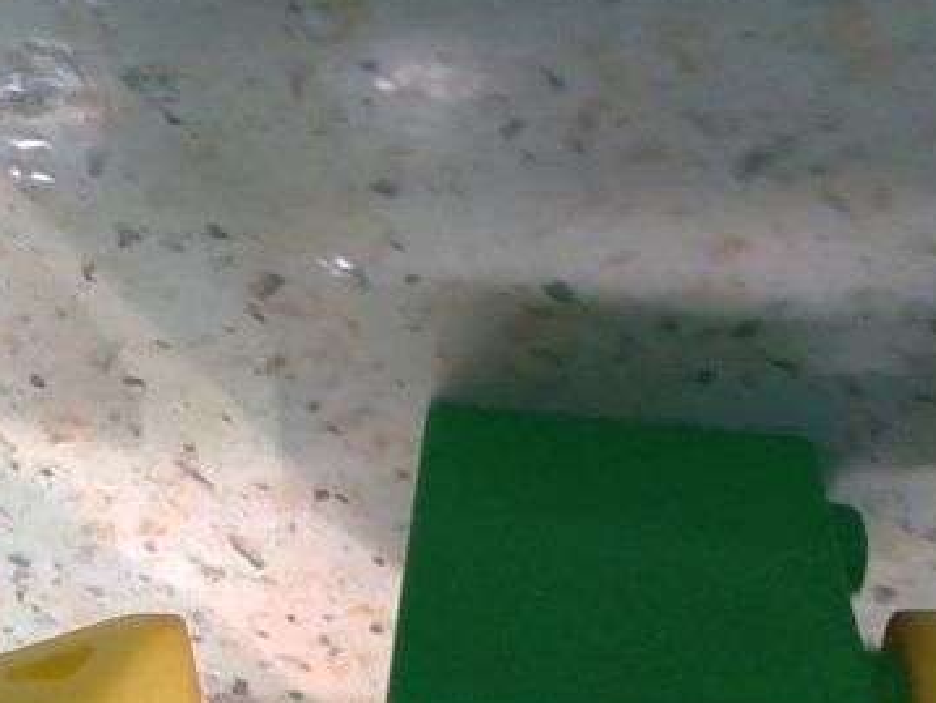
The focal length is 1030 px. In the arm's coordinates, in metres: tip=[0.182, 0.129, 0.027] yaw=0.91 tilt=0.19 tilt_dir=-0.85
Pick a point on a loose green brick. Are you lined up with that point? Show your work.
Loose green brick: at (610, 625)
Spot straight below the gripper: (534, 664)
Error right in the picture ≈ 0.006 m
Error up in the picture ≈ 0.011 m
Picture right, in the arm's axes = (cos(yaw), sin(yaw)) = (cos(0.91), sin(0.91)) = (0.614, 0.790)
Picture up, in the arm's axes = (-sin(yaw), cos(yaw)) = (-0.790, 0.614)
Move = error right · picture right + error up · picture up = 0.006 · (0.614, 0.790) + 0.011 · (-0.790, 0.614) = (-0.005, 0.011) m
Target = tip + move = (0.182, 0.129) + (-0.005, 0.011) = (0.177, 0.140) m
Length of the move = √((-0.005)² + 0.011²) = 0.012 m
Lined up (within 0.02 m)? 0.012 < 0.02, so yes
